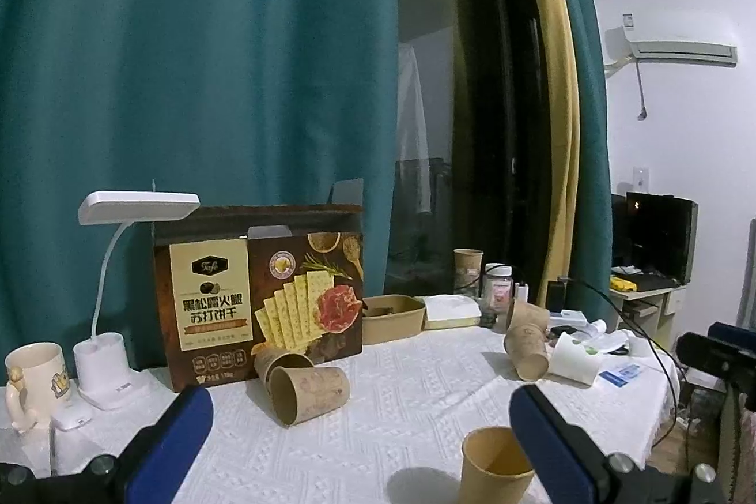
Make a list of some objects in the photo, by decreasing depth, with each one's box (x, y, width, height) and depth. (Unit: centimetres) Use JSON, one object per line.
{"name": "brown paper cup", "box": [453, 249, 30, 42], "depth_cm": 83.4}
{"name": "white plastic bottle", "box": [482, 263, 31, 52], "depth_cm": 80.5}
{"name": "brown paper cup", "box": [506, 300, 43, 36], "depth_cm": 67.2}
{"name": "brown paper tray", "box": [362, 295, 63, 50], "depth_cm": 66.3}
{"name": "brown paper cup", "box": [504, 324, 45, 57], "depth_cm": 51.4}
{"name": "cracker box", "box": [154, 205, 209, 187], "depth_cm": 47.9}
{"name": "white paper roll", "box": [549, 333, 53, 52], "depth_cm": 47.5}
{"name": "brown paper cup", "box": [254, 347, 59, 46], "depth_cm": 46.3}
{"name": "white desk lamp", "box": [73, 191, 127, 218], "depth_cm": 40.7}
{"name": "brown paper cup", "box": [269, 367, 81, 60], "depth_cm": 38.6}

